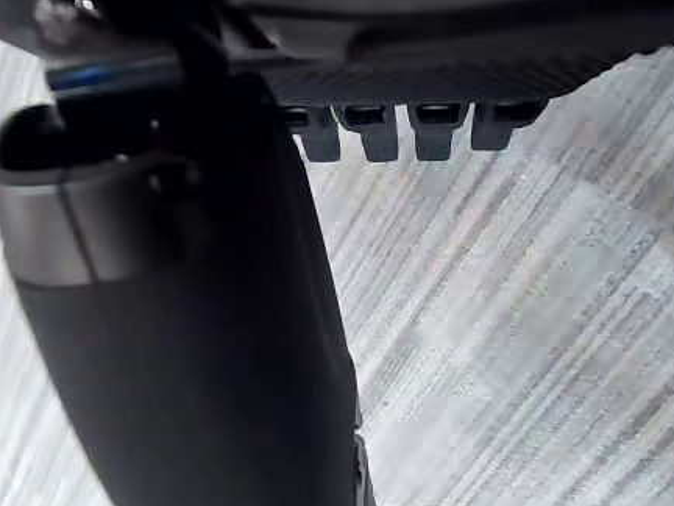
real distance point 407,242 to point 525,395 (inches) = 9
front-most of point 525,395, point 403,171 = point 525,395
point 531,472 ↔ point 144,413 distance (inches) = 23
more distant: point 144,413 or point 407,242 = point 407,242
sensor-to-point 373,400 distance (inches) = 25
